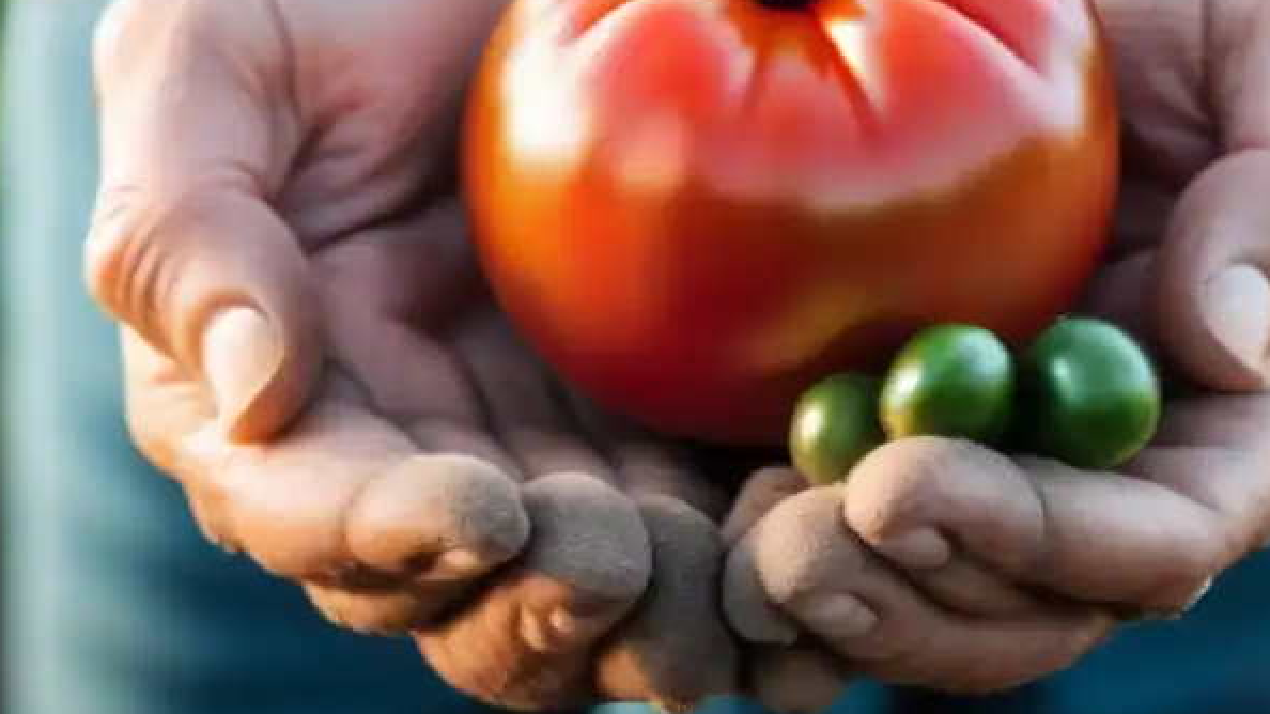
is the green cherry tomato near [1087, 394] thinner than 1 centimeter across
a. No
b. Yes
a
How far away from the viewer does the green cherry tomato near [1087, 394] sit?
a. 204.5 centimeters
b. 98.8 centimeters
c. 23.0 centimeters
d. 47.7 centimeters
d
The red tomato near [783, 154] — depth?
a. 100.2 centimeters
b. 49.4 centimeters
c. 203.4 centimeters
b
